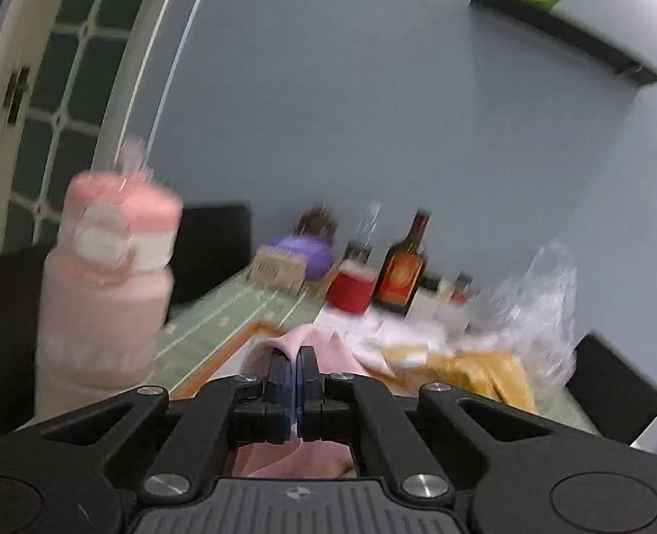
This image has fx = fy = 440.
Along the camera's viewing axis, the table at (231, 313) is 71.8 centimetres out.
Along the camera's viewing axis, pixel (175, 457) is 6.8 centimetres out.
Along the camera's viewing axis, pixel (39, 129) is 130.0 centimetres out.
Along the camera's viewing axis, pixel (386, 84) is 106.2 centimetres out.
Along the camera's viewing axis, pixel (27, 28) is 120.9 centimetres out.
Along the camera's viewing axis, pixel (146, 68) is 110.0 centimetres out.
